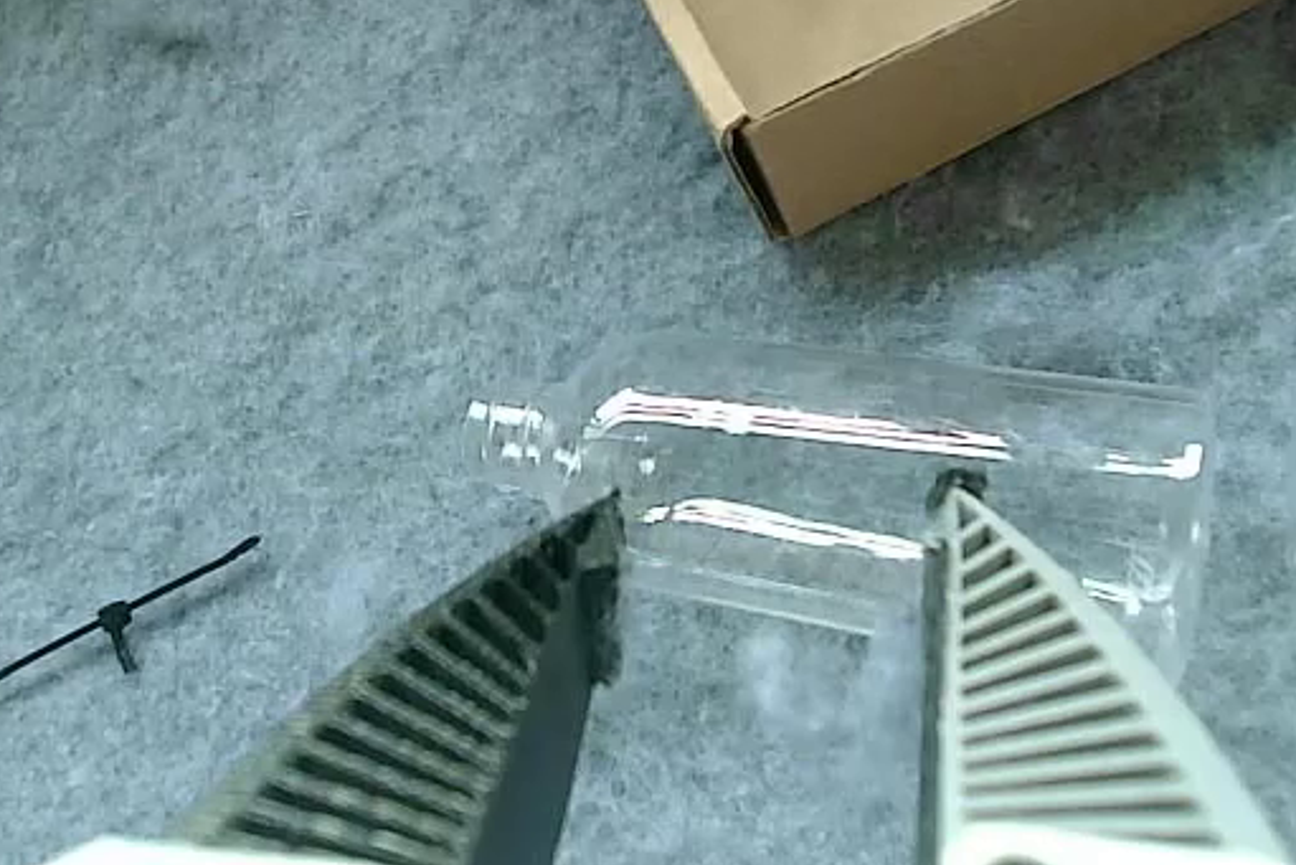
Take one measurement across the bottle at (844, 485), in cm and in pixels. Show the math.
True size ~ 12.8 cm
Endpoints: (465, 430), (1203, 538)
Apparent size = sqrt((1203 - 465)**2 + (538 - 430)**2) = 746 px
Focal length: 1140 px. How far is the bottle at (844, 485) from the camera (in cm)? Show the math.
Depth = focal length * true size / apparent size = 1140 * 12.8 / 746 = 19.6 cm
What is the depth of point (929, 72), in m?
0.17
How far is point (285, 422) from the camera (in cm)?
23.2
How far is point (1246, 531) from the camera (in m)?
0.17
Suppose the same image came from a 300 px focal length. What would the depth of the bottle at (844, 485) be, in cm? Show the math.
Depth = focal length * true size / apparent size = 300 * 12.8 / 746 = 5.1 cm
